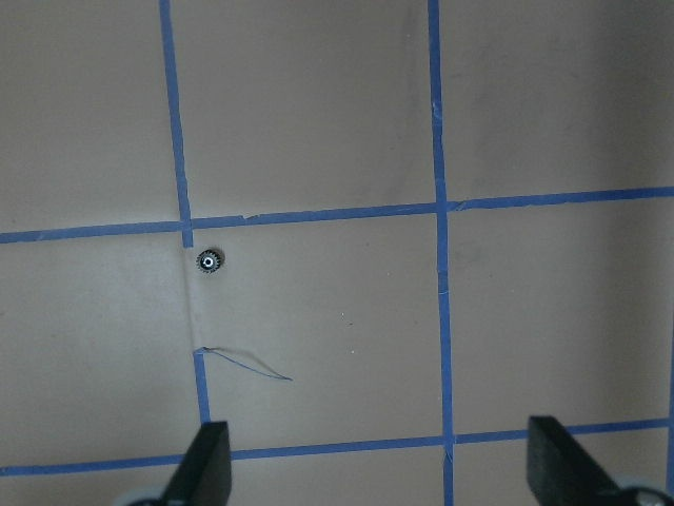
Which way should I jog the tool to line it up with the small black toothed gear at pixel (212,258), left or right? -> I'd say left.
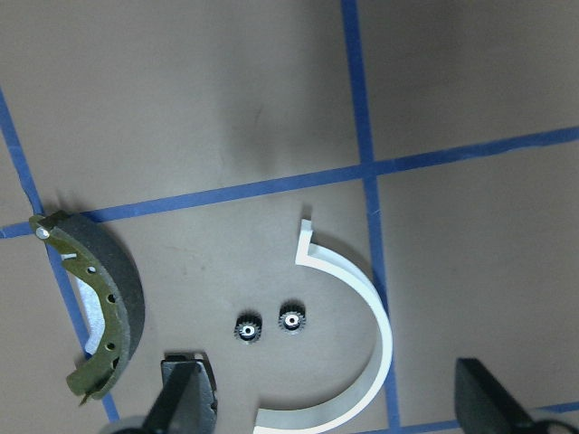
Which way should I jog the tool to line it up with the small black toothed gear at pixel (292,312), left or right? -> I'd say left.
